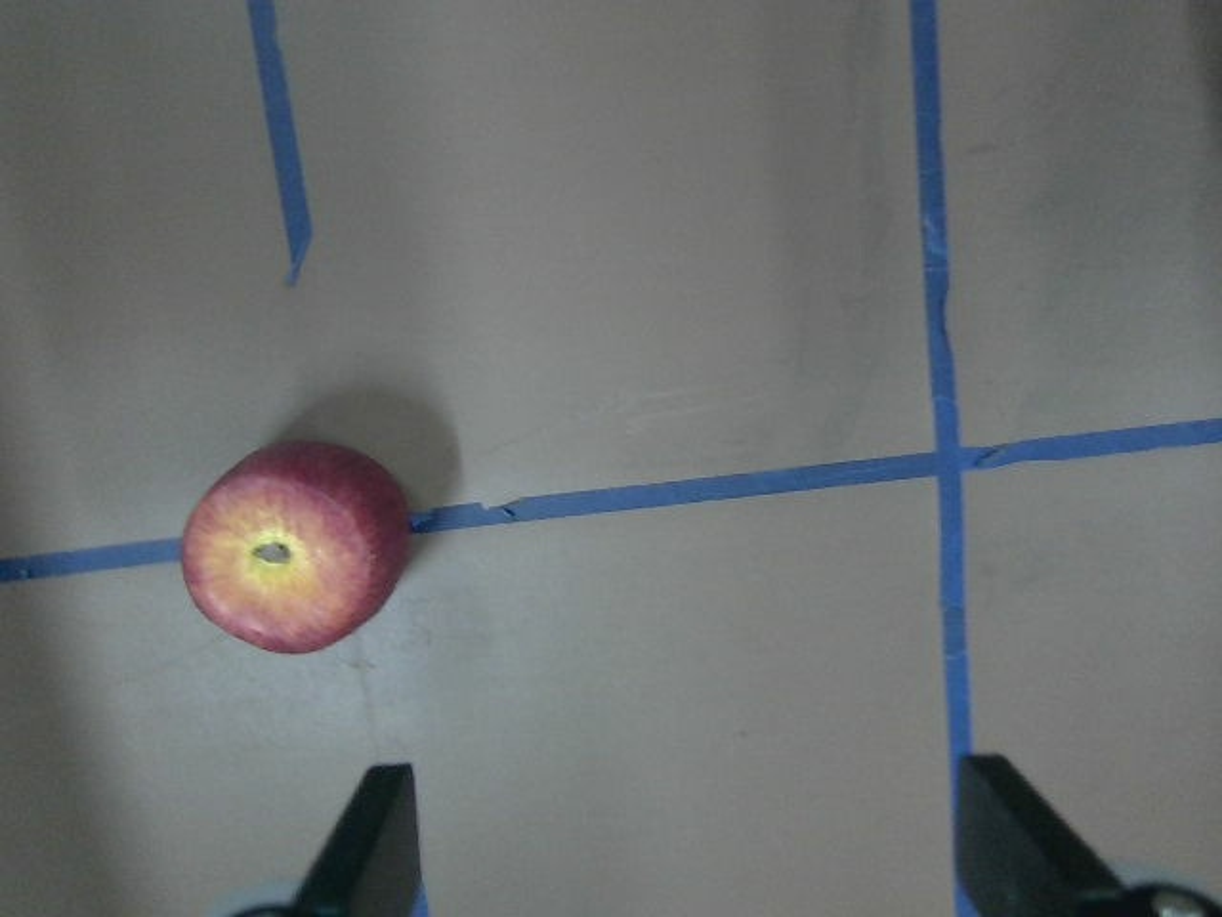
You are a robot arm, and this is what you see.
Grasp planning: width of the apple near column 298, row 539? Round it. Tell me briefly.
About 3 inches across.
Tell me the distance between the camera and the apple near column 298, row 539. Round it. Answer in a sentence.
Its depth is about 12 inches.
